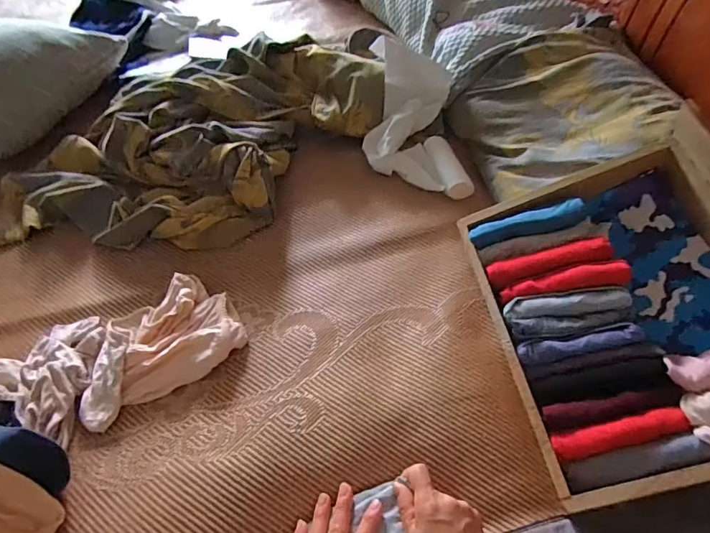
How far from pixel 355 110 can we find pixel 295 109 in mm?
119

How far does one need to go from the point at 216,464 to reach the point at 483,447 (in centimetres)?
31.1

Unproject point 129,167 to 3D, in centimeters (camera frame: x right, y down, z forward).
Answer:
(-39.1, -17.1, 80.9)

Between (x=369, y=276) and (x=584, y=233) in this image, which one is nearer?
(x=584, y=233)

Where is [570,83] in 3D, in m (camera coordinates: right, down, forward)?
(0.378, -0.320, 0.796)

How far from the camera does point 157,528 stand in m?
0.50

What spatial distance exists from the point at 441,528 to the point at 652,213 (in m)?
0.48

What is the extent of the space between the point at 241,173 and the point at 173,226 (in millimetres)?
135

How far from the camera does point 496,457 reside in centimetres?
53.0

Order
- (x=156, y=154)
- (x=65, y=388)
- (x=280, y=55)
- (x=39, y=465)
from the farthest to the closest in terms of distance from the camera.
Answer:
(x=280, y=55) > (x=156, y=154) > (x=65, y=388) > (x=39, y=465)

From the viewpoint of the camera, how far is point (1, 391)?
56.1 cm

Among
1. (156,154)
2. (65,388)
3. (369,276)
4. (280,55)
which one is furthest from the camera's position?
(280,55)

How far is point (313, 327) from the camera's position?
64.7 centimetres

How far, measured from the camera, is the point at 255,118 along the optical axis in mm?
846

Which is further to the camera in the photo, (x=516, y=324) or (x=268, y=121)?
(x=268, y=121)

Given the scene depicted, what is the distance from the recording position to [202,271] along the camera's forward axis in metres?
0.72

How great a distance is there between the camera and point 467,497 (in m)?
0.51

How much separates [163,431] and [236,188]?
1.230 feet

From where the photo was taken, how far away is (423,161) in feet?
2.69

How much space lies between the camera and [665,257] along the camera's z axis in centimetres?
58.5

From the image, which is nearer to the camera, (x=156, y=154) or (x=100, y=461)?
(x=100, y=461)

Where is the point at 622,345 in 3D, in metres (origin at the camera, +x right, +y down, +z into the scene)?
(0.296, 0.087, 0.503)

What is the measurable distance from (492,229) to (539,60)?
45.9 centimetres
